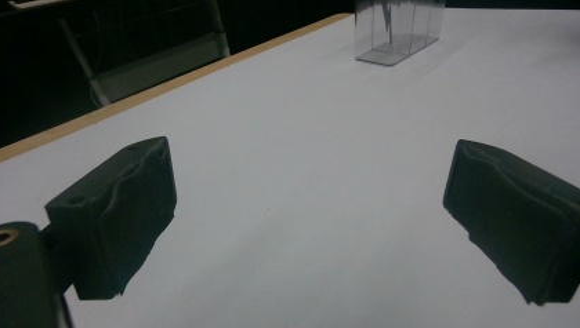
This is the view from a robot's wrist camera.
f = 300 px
Do you have the organiser in sight?
=> yes
